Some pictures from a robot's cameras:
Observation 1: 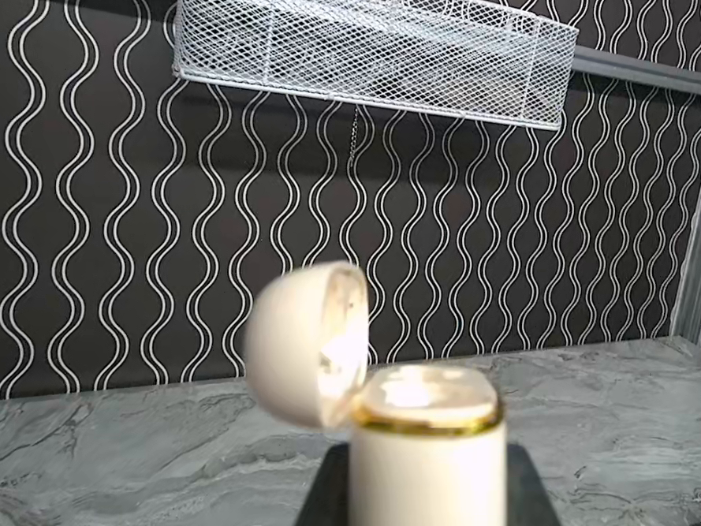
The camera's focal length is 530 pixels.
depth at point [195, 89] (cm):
56
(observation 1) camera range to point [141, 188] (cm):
58
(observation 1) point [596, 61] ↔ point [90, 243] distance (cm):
64
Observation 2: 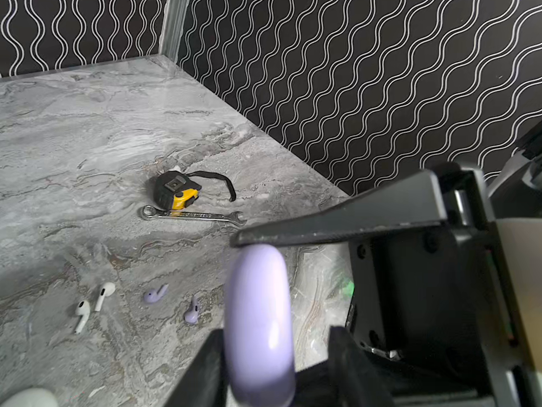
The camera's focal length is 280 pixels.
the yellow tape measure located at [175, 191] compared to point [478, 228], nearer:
point [478, 228]
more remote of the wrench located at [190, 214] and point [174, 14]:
point [174, 14]
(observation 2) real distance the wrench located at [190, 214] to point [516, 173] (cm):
43
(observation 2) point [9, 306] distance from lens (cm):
32
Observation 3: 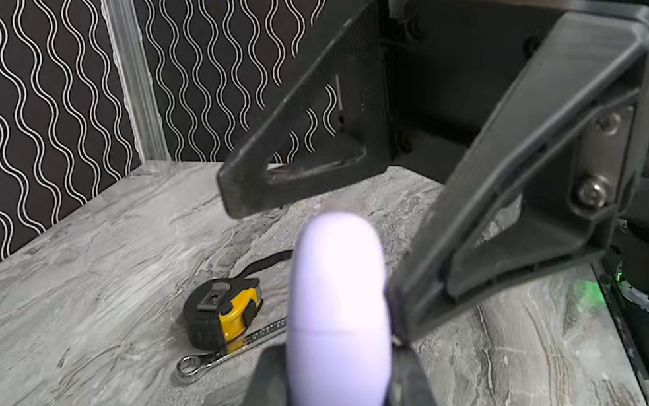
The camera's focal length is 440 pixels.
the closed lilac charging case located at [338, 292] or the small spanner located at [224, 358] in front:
closed lilac charging case
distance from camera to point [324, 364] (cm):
8
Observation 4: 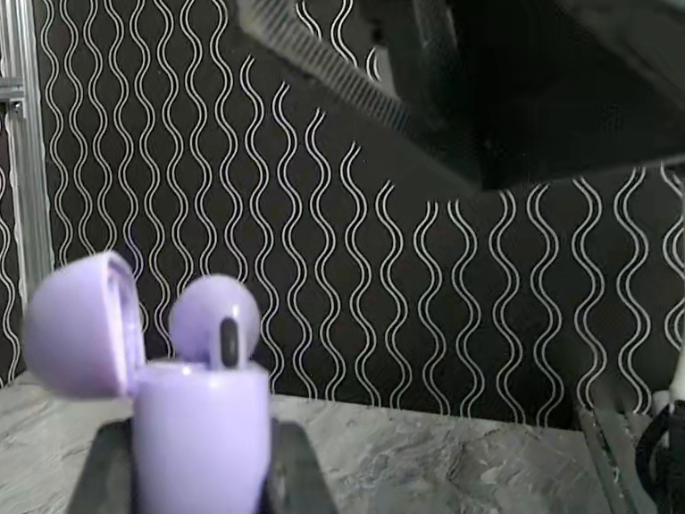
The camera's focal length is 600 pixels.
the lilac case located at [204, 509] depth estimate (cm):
8
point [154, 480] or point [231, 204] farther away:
point [231, 204]
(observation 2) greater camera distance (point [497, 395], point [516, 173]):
point [516, 173]
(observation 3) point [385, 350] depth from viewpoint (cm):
8
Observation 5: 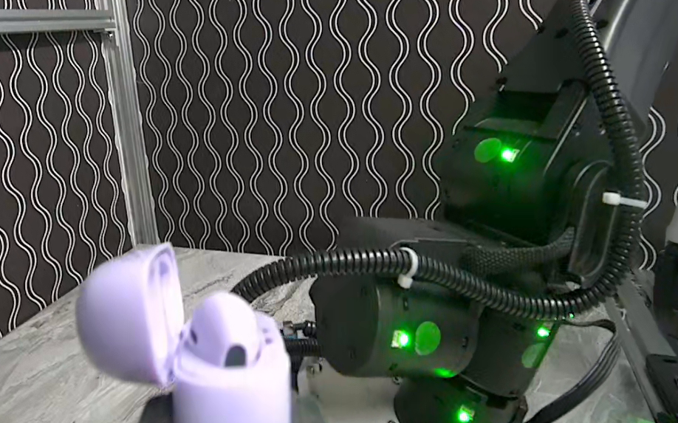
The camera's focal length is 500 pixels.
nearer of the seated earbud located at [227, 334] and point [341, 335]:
seated earbud located at [227, 334]
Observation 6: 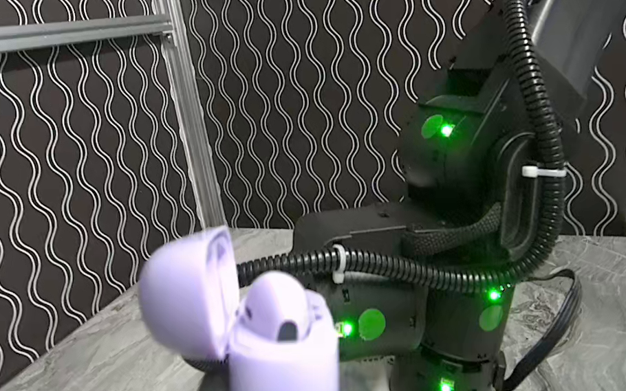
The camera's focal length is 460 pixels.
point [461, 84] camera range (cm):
26
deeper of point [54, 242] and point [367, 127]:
point [367, 127]
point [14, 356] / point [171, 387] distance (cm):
27
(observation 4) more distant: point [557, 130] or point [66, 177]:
point [66, 177]
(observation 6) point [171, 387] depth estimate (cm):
53
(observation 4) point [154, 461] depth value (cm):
8
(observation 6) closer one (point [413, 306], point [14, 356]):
point [413, 306]
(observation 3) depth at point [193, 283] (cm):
53
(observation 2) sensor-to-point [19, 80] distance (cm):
51
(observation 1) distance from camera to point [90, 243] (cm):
59
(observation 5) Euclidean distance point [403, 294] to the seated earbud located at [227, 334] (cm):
16
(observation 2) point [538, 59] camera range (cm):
47
